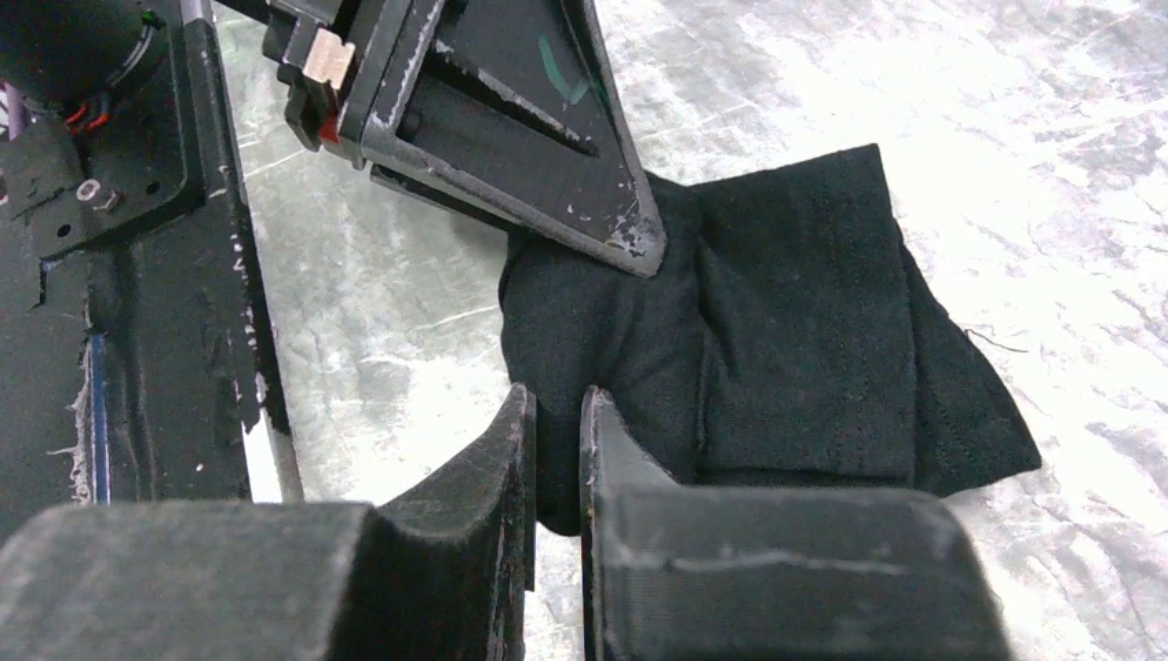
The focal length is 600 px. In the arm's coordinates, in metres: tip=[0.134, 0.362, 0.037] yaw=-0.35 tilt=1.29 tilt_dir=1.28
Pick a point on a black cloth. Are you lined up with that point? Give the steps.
Black cloth: at (784, 361)
Going straight down, the gripper lands at: (572, 403)
Offset right in the picture ≈ 0.054 m
Offset up in the picture ≈ 0.013 m
Picture right, in the arm's axes = (cos(yaw), sin(yaw)) = (cos(-0.35), sin(-0.35)) = (0.939, -0.343)
Picture up, in the arm's axes = (-sin(yaw), cos(yaw)) = (0.343, 0.939)
Move = offset right × picture right + offset up × picture up = 0.054 × (0.939, -0.343) + 0.013 × (0.343, 0.939) = (0.055, -0.006) m
New position = tip + move = (0.134, 0.362) + (0.055, -0.006) = (0.189, 0.356) m
Distance to move = √(0.055² + (-0.006)²) = 0.055 m
Lined up (within 0.02 m)? 0.055 ≥ 0.02, so no
